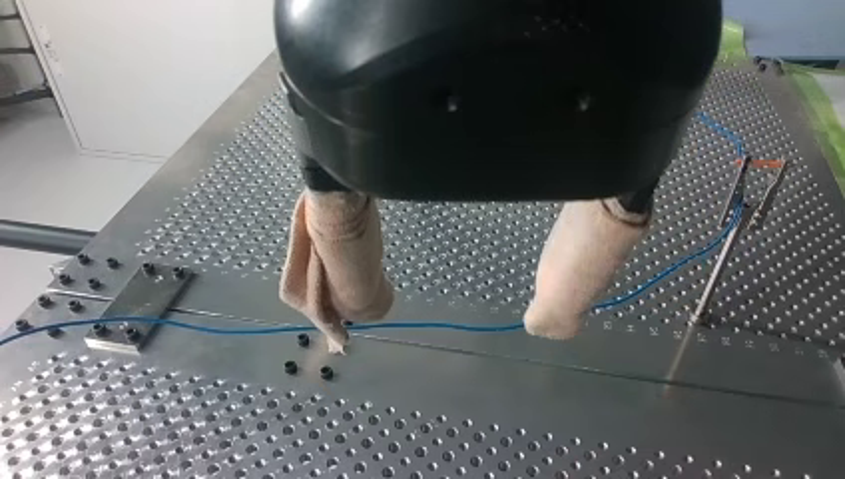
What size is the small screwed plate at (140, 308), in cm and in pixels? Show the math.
Physical size: about 10.2 cm
Opposite edges: (107, 351), (173, 265)
Size in the image = sqrt((173 - 107)^2 + (351 - 265)^2) = 108 px
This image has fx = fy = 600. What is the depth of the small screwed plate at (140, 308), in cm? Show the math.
Distance from the camera = focal length * physical size / size in the image = 600 * 10.2 / 108 = 56.7 cm
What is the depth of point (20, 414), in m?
0.46
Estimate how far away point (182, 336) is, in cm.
52.0
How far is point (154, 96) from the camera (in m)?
1.78
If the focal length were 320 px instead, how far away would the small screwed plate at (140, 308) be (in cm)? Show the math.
Distance from the camera = focal length * physical size / size in the image = 320 * 10.2 / 108 = 30.2 cm
